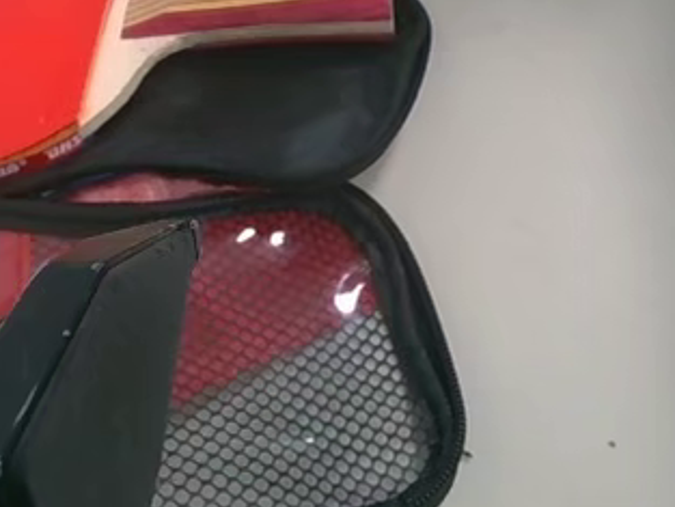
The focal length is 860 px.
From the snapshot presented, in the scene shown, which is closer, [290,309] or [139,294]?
[139,294]

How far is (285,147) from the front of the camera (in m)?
0.268

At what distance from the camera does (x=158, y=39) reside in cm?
30.3

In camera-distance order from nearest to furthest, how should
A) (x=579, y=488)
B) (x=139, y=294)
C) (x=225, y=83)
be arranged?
(x=139, y=294) → (x=579, y=488) → (x=225, y=83)

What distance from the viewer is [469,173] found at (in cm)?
27.2

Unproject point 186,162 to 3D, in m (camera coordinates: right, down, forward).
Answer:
(-0.046, -0.028, 0.265)

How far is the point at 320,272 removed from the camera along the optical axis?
0.254 m

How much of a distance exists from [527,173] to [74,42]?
168 mm

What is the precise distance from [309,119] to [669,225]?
0.389 ft

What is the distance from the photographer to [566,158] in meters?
0.270

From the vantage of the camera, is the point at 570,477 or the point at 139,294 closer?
the point at 139,294

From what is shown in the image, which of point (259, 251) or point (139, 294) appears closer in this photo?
point (139, 294)

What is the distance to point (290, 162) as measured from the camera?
0.262m

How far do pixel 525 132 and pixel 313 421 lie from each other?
0.118 meters

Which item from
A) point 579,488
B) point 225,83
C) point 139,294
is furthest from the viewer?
point 225,83

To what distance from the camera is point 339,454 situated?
22.8 centimetres

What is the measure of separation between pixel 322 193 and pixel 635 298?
98 mm

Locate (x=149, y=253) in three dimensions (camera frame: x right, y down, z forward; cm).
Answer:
(-1.9, 0.0, 9.0)

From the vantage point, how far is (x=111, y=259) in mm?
82

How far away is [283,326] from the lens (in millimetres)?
248

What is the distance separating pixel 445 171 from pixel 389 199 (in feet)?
0.069

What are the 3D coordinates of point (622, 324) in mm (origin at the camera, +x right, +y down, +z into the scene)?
(81, 20, 239)

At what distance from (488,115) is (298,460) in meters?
0.130
